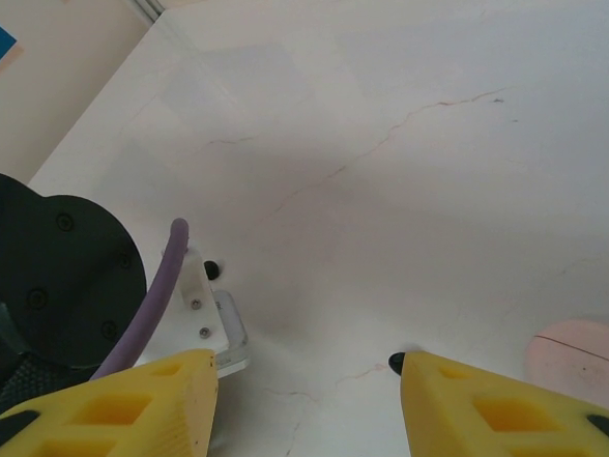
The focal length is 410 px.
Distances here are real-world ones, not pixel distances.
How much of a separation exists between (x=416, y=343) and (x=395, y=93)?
0.723 ft

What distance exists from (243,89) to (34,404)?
466 millimetres

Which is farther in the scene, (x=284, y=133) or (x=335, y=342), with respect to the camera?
(x=284, y=133)

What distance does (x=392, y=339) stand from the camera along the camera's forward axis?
25.1cm

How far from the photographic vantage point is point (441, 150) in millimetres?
303

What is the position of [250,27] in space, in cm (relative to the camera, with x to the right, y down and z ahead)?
(-7.7, -28.4, 56.8)

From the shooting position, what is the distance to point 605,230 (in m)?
0.223

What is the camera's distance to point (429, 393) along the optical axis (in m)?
0.074

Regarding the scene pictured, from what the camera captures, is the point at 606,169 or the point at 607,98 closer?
the point at 606,169

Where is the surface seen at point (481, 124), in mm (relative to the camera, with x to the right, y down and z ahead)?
(130, -76, 297)

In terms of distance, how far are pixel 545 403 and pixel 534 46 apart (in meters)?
0.327

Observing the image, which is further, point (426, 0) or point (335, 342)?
point (426, 0)

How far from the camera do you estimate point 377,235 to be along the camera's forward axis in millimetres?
294

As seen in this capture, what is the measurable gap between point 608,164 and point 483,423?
246 millimetres

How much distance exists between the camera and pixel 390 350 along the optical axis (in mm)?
248

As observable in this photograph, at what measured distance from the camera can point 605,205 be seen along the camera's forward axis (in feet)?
0.754

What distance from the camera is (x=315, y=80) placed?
42.6 cm
